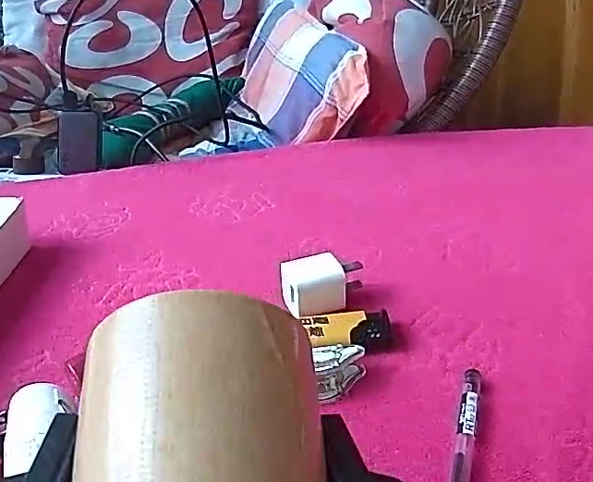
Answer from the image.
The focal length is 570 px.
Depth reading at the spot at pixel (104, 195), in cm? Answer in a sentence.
The scene depth at the spot at pixel (104, 195) is 46.0 cm.

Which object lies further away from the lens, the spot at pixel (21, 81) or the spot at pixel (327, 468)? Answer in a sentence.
When the spot at pixel (21, 81) and the spot at pixel (327, 468) are compared by camera distance, the farther is the spot at pixel (21, 81).

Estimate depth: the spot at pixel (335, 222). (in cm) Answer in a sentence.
Relative to the camera, the spot at pixel (335, 222) sits at a depth of 39.8 cm.

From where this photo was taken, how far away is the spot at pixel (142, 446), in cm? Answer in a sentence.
The image puts the spot at pixel (142, 446) at a depth of 8.0 cm.

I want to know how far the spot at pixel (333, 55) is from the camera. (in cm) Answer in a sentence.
The image puts the spot at pixel (333, 55) at a depth of 52.2 cm.

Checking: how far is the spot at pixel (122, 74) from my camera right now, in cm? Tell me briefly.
The spot at pixel (122, 74) sits 82.8 cm from the camera.

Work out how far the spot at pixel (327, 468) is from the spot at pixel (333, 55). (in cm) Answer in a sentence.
A straight line from the spot at pixel (327, 468) to the spot at pixel (333, 55) would be 47.8 cm long.

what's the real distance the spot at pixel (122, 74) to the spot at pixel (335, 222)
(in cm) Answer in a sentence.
The real-world distance between the spot at pixel (122, 74) and the spot at pixel (335, 222) is approximately 57.5 cm.

